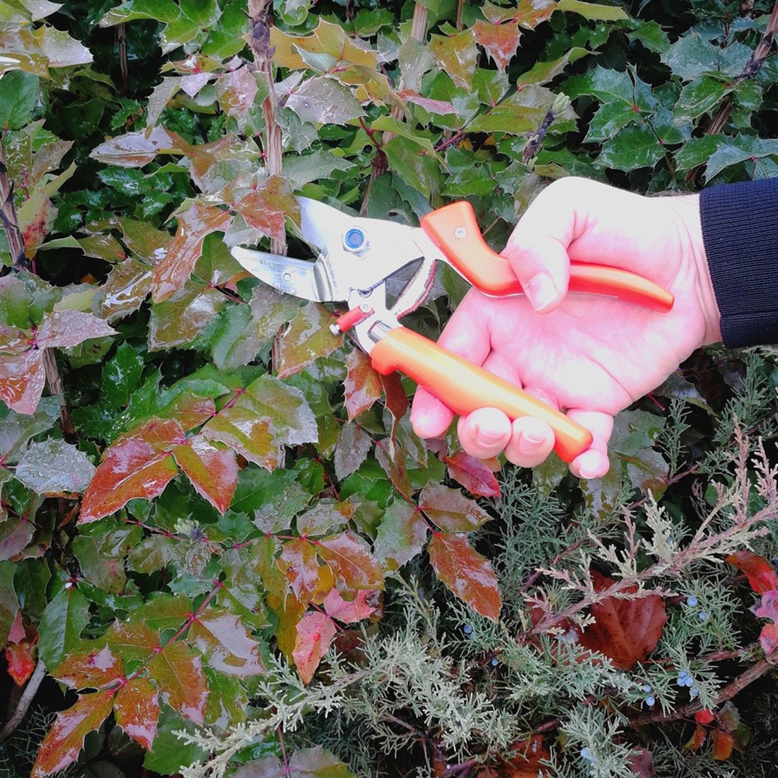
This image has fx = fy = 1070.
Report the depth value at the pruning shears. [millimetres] 489
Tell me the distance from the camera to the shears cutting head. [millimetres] 481
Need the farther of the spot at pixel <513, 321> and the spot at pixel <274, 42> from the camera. spot at pixel <513, 321>
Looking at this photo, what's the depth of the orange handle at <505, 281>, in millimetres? 490
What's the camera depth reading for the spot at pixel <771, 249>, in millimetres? 548
